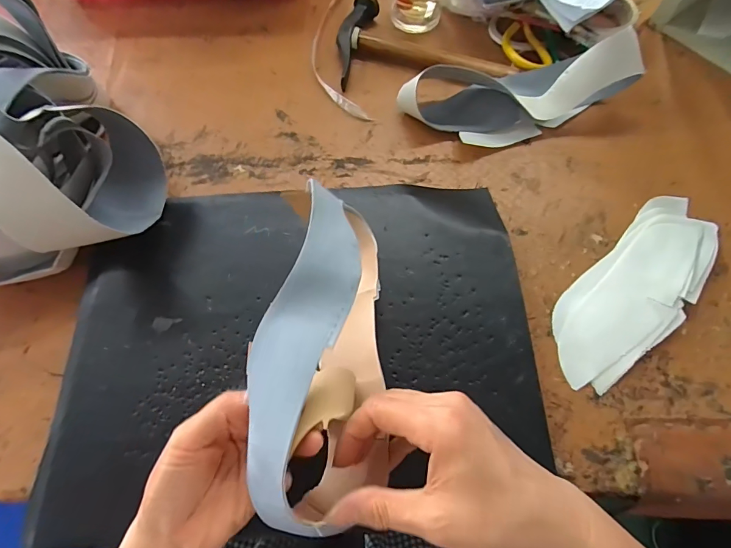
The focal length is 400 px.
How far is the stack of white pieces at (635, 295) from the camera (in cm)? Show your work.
Edge pixels: (714, 223), (567, 382)
True size: about 21.4 cm
Size in the image = sqrt((714 - 567)^2 + (382 - 223)^2) = 217 px
Depth = focal length * true size / size in the image = 400 * 21.4 / 217 = 39.4 cm
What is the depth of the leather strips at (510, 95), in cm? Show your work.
Edge pixels: (398, 107), (643, 59)
True size: about 29.1 cm
Size in the image = sqrt((643 - 398)^2 + (107 - 59)^2) = 250 px
Depth = focal length * true size / size in the image = 400 * 29.1 / 250 = 46.6 cm
